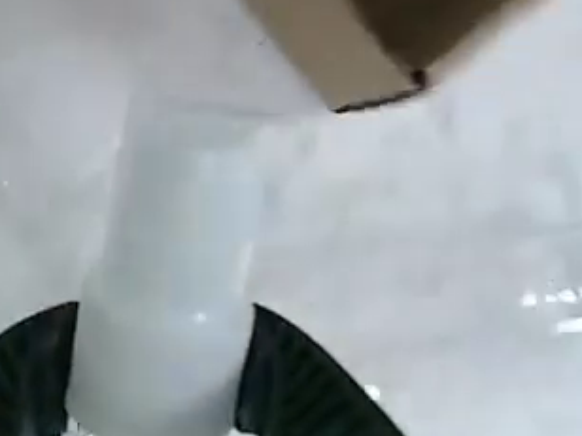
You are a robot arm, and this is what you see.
distance from camera to the spot at pixel (x=257, y=114):
21.4 centimeters
the spot at pixel (x=399, y=34) depth estimate:
22.0 centimeters
the spot at pixel (x=573, y=31) camera depth:
23.5 centimeters
depth reading for the spot at pixel (x=305, y=378):
11.8 centimeters
range to the spot at pixel (x=305, y=361):
12.2 centimeters
